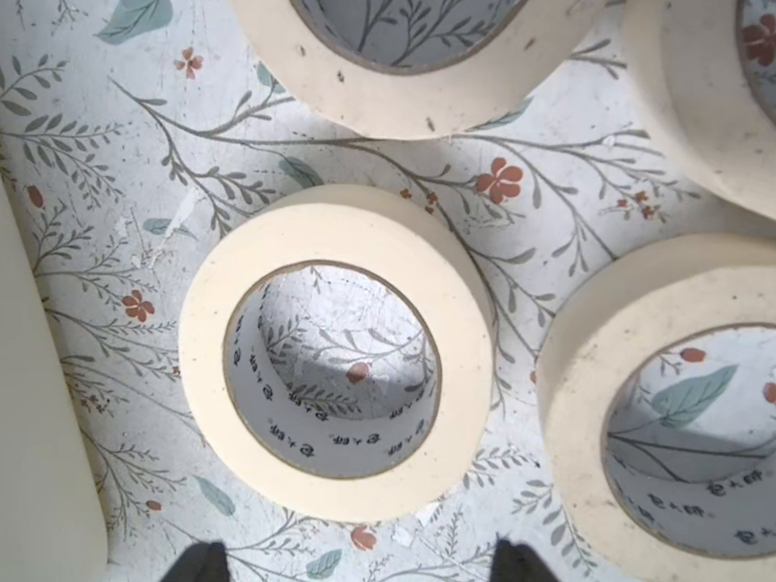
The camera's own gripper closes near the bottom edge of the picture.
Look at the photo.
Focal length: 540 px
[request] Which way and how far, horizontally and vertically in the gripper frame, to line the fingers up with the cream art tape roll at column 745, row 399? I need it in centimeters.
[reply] right: 14.2 cm; down: 4.7 cm
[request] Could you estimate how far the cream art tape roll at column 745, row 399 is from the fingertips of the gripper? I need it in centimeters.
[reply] roughly 18.1 cm
